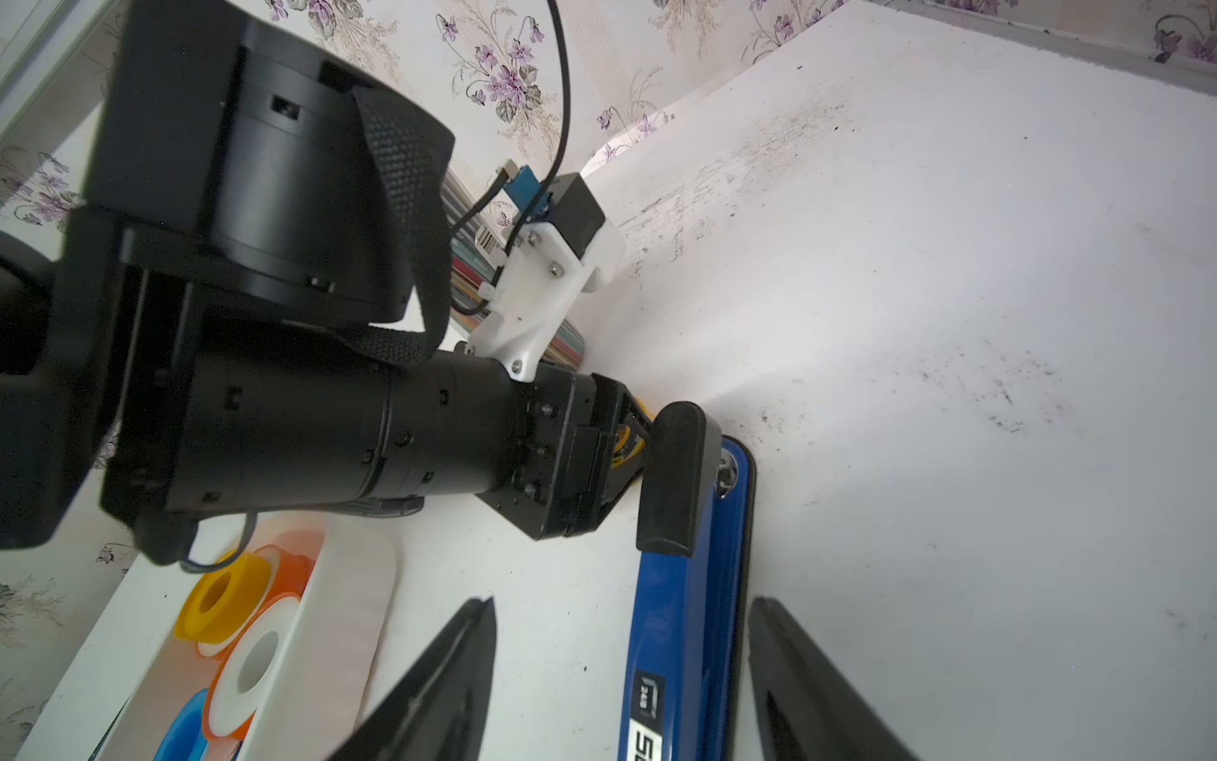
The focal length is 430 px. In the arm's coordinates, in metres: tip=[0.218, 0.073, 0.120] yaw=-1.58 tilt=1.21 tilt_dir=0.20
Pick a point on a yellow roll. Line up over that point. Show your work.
Yellow roll: pixel (225, 595)
Going straight down, the gripper lands at: (753, 685)
Gap right in the image: about -0.325 m
Gap up in the image: about 0.054 m
Image right, in the arm's axes = (cos(yaw), sin(yaw)) = (cos(-1.58), sin(-1.58)) = (-0.009, -1.000)
Image up, in the arm's axes = (-sin(yaw), cos(yaw)) = (1.000, -0.009)
Move = gap right * image right + gap up * image up = -0.325 * (-0.009, -1.000) + 0.054 * (1.000, -0.009) = (0.057, 0.325) m
Target = tip + move = (0.218, 0.073) + (0.057, 0.325) = (0.275, 0.398) m
Distance to move = sqrt(0.057^2 + 0.325^2) = 0.330 m
Already lined up (within 0.02 m)? 0.330 >= 0.02, so no
